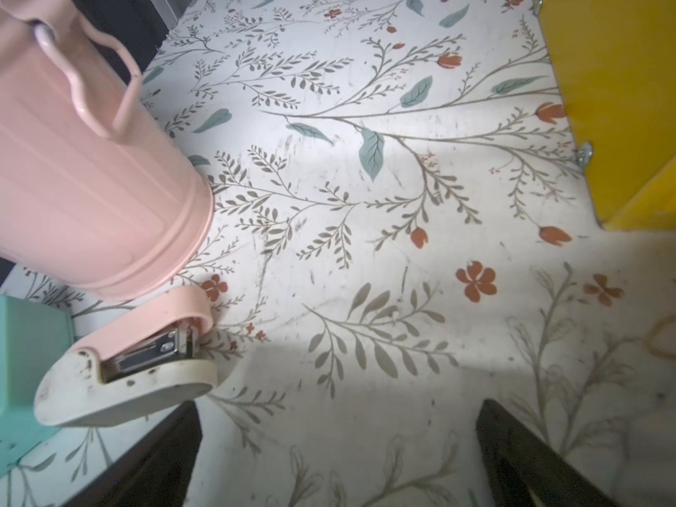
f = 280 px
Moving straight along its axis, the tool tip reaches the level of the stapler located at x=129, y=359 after 2.3 centimeters.
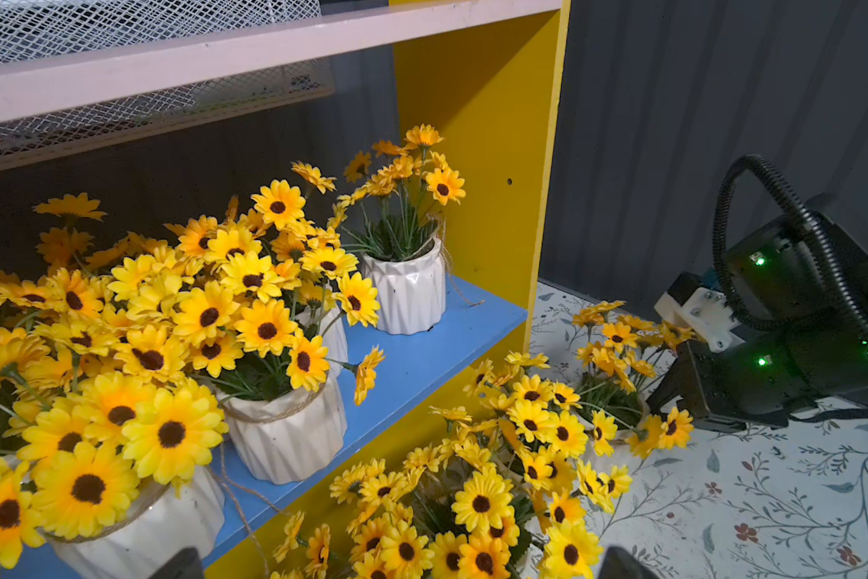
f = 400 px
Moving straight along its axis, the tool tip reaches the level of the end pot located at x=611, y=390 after 27.2 centimeters.
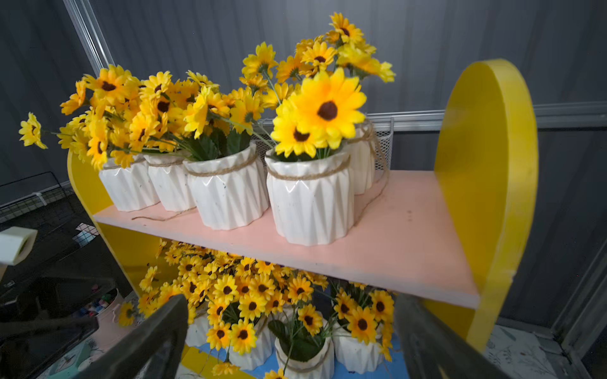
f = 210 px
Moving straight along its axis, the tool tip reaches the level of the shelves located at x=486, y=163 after 8.1 centimeters.
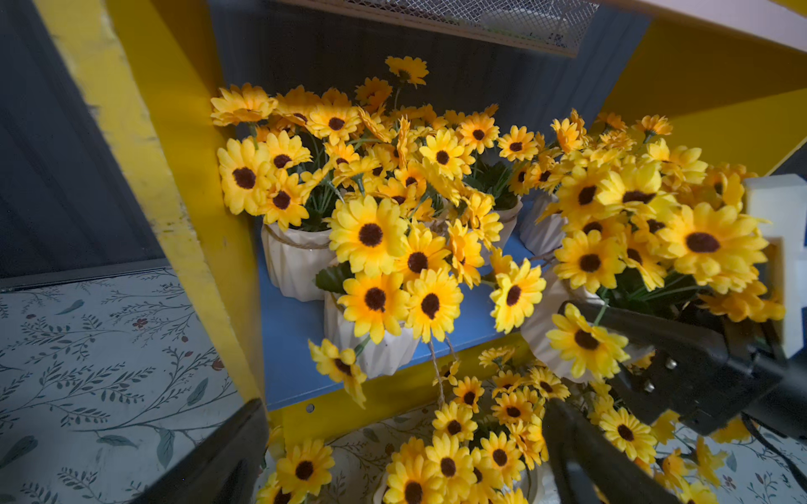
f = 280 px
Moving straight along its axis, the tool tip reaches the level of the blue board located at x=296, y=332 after 13.7 centimeters.
